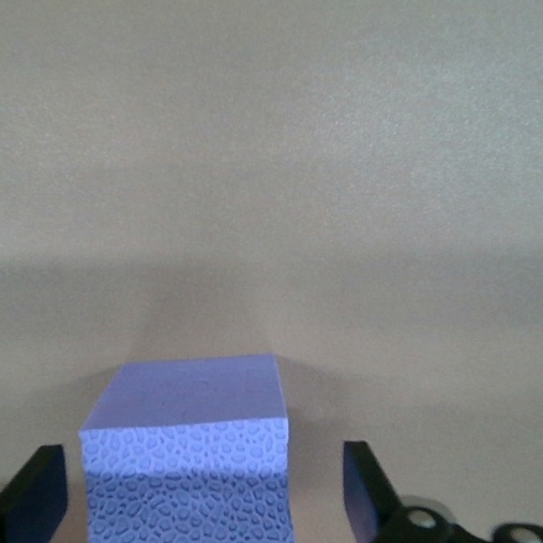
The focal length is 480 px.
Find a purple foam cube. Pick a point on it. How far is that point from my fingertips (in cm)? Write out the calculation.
Where the fingertips would meet: at (205, 452), depth: about 16.4 cm
Purple foam cube: at (186, 437), depth: about 12.9 cm
Ahead = object depth - fingertip depth = 12.9 - 16.4 = -3.5 cm
Right of the fingertips: about -0.3 cm
Down from the fingertips: about -1.7 cm
Straight-line distance = sqrt(ahead^2 + right^2 + down^2) = sqrt((-3.5)^2 + (-0.3)^2 + (-1.7)^2) = 3.9 cm
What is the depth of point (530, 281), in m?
0.18
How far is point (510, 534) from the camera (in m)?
0.10
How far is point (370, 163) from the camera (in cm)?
17.9
